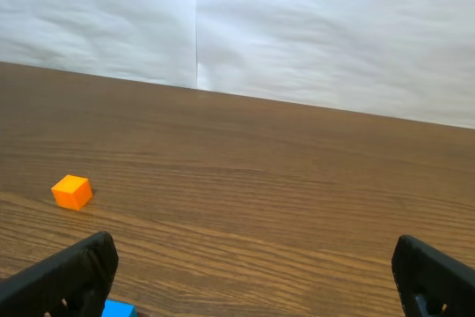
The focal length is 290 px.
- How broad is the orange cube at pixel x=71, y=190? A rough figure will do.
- I'd estimate 4 centimetres.
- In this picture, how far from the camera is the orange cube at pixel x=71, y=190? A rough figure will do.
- 32 centimetres from the camera.
